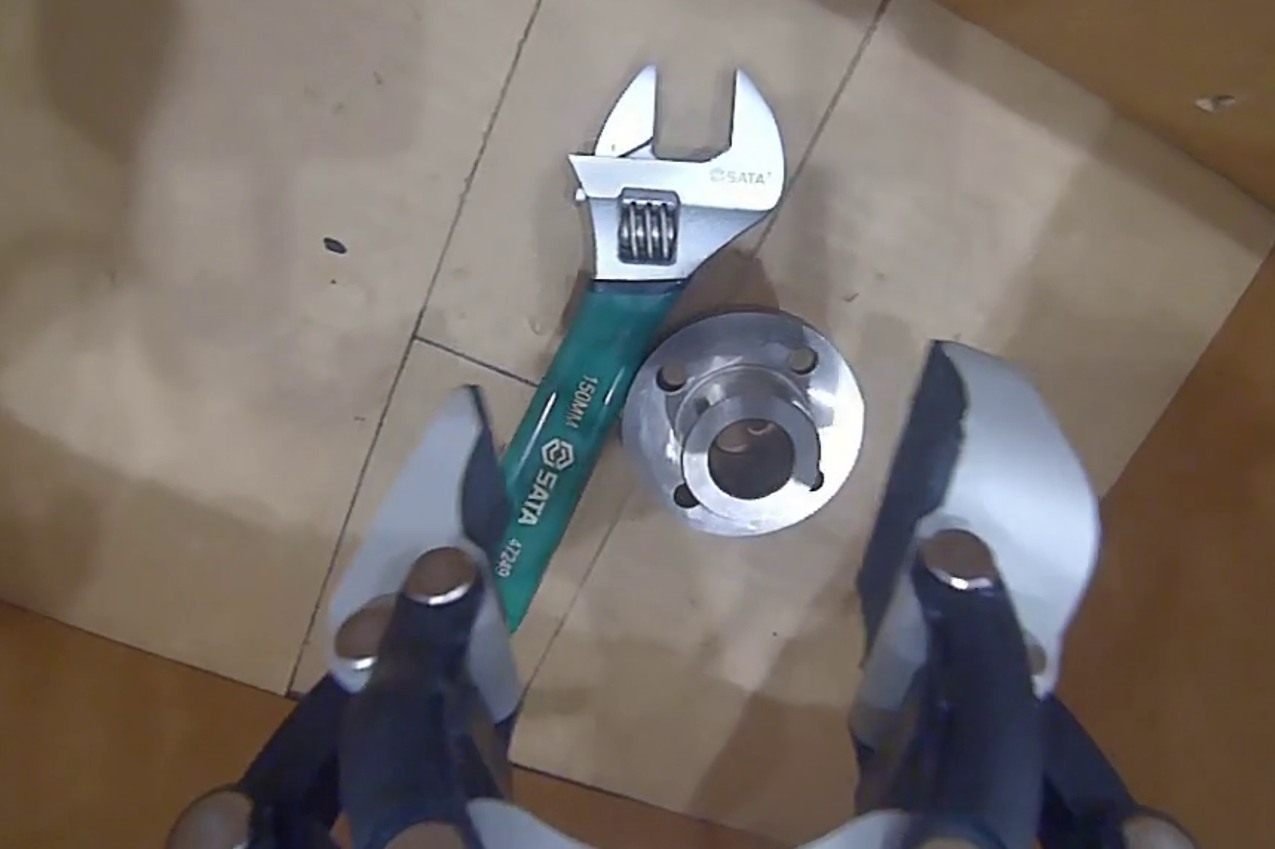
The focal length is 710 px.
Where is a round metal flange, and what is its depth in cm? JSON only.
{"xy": [747, 493], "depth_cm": 15.8}
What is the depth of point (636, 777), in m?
0.213
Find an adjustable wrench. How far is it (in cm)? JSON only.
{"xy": [598, 368], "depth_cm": 15.6}
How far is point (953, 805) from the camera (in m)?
0.064
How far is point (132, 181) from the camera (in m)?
0.146
